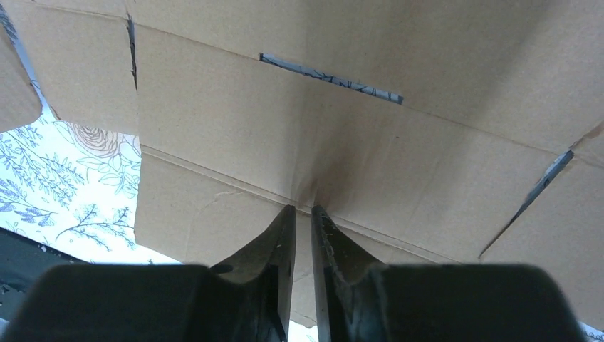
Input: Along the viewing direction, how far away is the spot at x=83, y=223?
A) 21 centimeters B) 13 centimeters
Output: A) 21 centimeters
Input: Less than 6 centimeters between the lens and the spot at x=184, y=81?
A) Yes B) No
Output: B) No
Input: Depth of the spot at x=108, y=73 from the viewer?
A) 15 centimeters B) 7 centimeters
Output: A) 15 centimeters
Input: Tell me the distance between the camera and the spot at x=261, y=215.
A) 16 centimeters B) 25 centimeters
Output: A) 16 centimeters
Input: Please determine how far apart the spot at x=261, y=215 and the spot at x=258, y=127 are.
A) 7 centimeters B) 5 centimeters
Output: B) 5 centimeters
